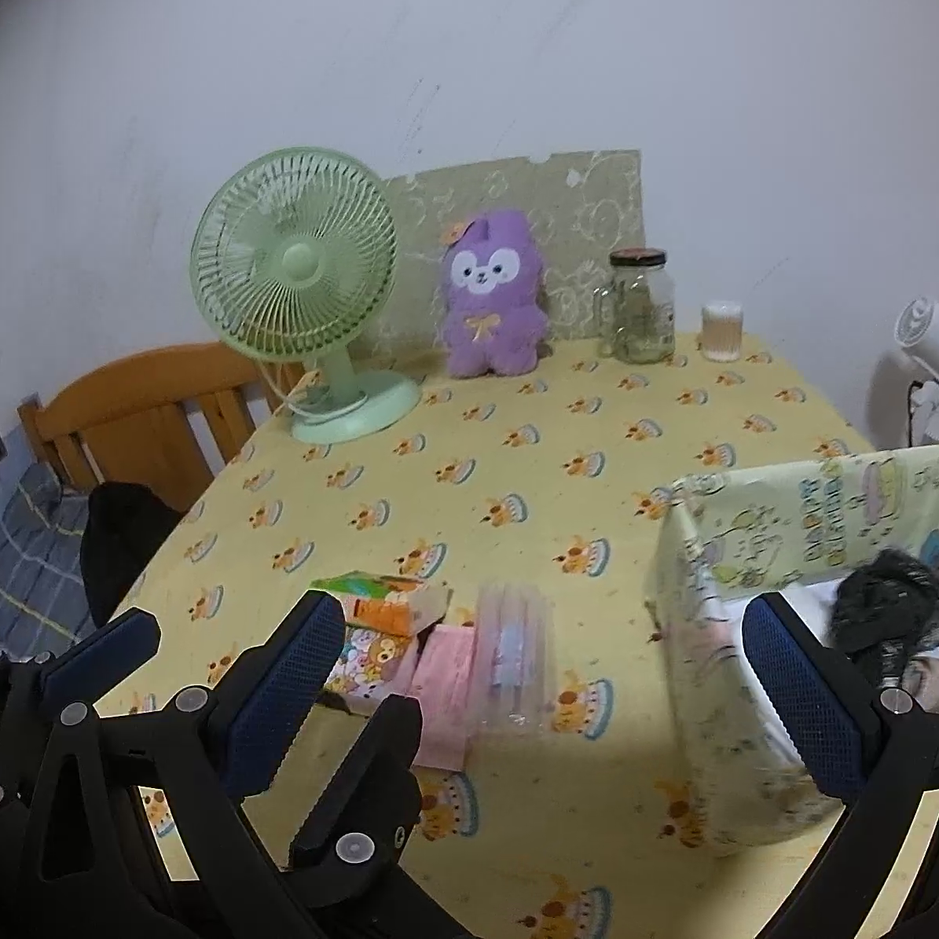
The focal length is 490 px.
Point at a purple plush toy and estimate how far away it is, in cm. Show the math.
Pixel: (491, 270)
Endpoints: (446, 294), (537, 291)
Apparent size = sqrt((537 - 446)**2 + (294 - 291)**2) = 91 px
Physical size ~ 11.7 cm
Depth = focal length * physical size / apparent size = 490 * 11.7 / 91 = 63.0 cm
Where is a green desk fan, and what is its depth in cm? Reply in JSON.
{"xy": [291, 266], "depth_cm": 37.5}
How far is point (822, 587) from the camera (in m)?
0.251
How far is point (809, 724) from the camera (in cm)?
7.2
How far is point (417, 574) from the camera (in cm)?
33.1
